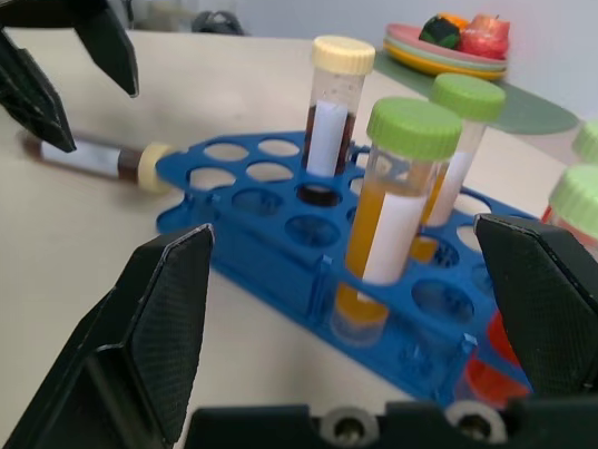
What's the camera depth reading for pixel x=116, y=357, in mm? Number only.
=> 61
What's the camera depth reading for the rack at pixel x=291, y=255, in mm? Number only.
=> 206
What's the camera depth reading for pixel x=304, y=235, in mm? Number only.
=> 224
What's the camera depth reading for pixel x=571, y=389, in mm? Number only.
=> 67
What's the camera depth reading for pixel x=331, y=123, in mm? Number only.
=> 243
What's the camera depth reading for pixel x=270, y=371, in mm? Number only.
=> 197
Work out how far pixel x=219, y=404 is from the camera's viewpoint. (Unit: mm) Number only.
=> 180
